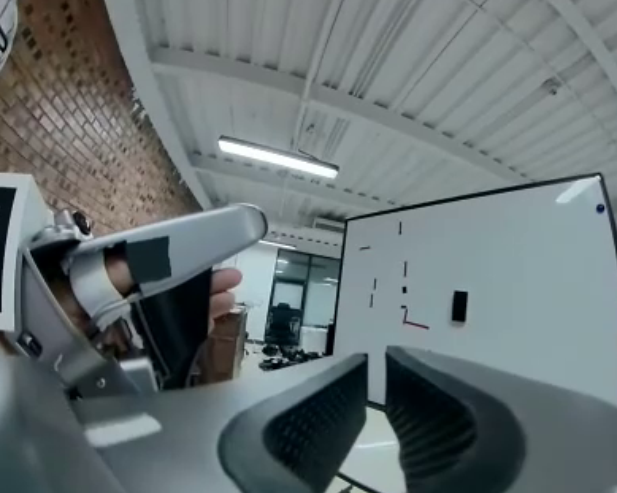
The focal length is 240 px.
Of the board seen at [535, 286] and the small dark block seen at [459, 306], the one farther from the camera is the small dark block.
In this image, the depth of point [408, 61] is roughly 53.4in.
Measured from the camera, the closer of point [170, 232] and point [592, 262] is point [170, 232].
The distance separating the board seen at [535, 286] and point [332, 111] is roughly 74.5in.
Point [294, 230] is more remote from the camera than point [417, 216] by 125.4in.
